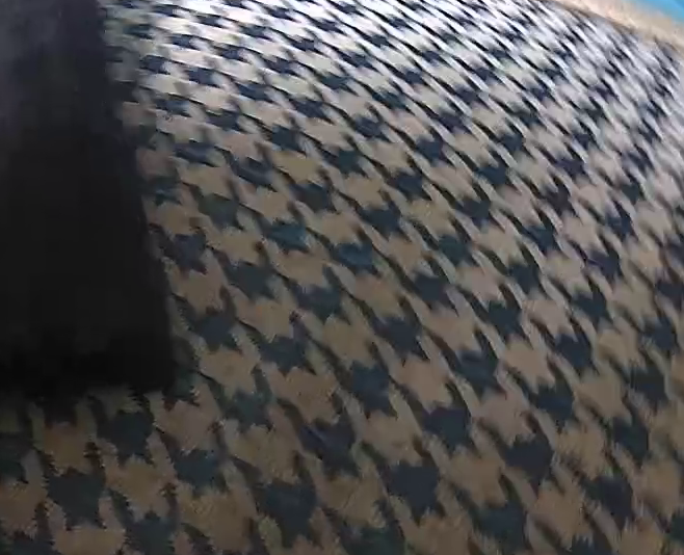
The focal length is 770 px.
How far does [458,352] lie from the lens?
0.197 m

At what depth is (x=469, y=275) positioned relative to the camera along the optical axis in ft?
0.715

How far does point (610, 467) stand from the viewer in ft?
0.574

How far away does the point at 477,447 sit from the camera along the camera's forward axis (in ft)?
0.579

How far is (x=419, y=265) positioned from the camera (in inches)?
8.63

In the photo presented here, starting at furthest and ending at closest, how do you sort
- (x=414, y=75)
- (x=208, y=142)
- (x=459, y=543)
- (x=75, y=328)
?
(x=414, y=75) > (x=208, y=142) > (x=75, y=328) > (x=459, y=543)

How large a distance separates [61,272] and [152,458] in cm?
5.9

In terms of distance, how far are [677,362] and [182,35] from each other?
0.231 meters

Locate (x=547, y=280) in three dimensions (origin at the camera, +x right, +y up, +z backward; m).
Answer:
(0.060, 0.000, -0.220)

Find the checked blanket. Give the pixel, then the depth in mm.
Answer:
(498, 314), 208 mm

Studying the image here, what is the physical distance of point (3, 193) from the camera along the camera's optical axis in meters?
0.203

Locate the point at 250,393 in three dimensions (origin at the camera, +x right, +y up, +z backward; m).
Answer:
(-0.022, -0.028, -0.184)

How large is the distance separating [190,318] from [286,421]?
0.139ft

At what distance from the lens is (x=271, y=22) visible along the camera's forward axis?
0.323 metres

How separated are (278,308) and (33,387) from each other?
0.220 feet

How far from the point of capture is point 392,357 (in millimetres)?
195

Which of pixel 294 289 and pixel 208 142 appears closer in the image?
pixel 294 289

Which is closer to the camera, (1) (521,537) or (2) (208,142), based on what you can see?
(1) (521,537)
